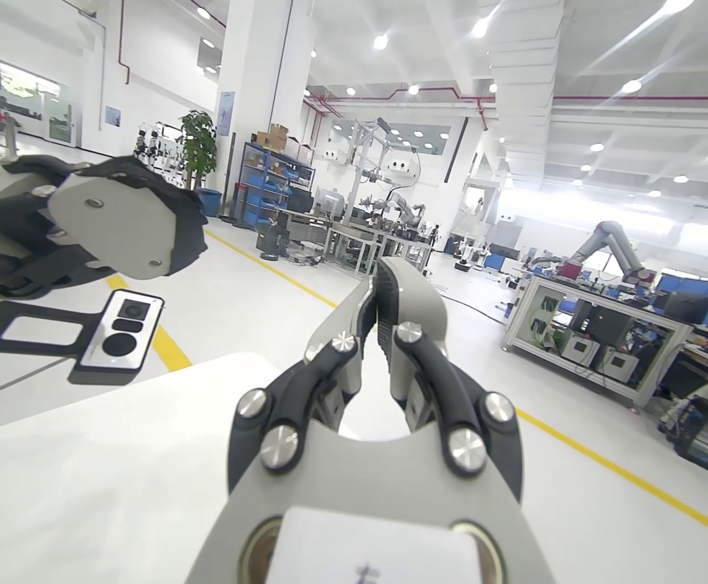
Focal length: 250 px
The estimated depth of the potted plant at (196, 133) from the camera is 4.53 m.
In this image, the depth of the spot at pixel (615, 212) is roughly 5.83 m.
The depth at the spot at pixel (193, 100) is 5.60 m.
Looking through the camera, the spot at pixel (95, 523) is about 0.24 m away.
The segment joining the spot at pixel (615, 212) and the potted plant at (196, 133) has a length of 9.15 m.
Of the spot at pixel (562, 126) and the spot at pixel (469, 170), the camera is closer to the spot at pixel (562, 126).
